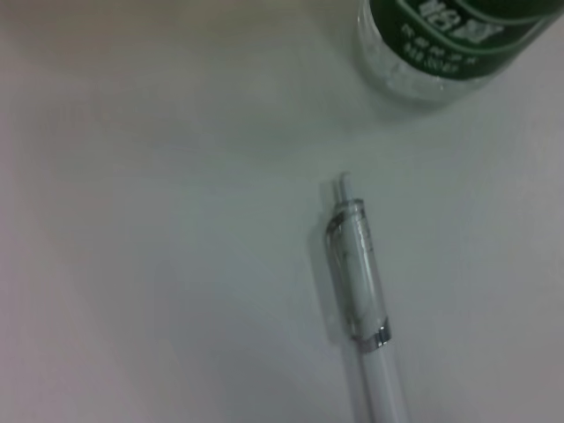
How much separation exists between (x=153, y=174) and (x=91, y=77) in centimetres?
4.5

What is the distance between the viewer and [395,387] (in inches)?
7.49

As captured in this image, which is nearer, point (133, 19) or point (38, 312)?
point (38, 312)

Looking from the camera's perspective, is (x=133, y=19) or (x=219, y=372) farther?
(x=133, y=19)

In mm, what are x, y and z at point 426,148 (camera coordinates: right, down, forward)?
(58, -25, 209)

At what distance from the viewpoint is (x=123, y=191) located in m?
0.198

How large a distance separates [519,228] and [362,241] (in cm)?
6.2

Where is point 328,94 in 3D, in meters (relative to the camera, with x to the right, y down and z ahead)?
(0.020, -0.047, 0.211)

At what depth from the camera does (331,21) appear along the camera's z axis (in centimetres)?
21.7

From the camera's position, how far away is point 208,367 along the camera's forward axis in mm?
188

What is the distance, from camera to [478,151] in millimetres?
211

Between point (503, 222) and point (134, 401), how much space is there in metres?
0.149

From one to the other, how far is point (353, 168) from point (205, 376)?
0.094 m

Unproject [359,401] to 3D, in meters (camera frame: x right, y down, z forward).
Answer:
(0.029, 0.066, 0.188)

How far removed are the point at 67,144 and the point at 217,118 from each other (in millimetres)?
56

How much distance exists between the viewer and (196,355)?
0.189 metres

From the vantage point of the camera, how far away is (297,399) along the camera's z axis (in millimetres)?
188

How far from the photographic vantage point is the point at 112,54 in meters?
0.208

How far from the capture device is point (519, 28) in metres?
0.152

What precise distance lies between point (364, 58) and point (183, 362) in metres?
0.134
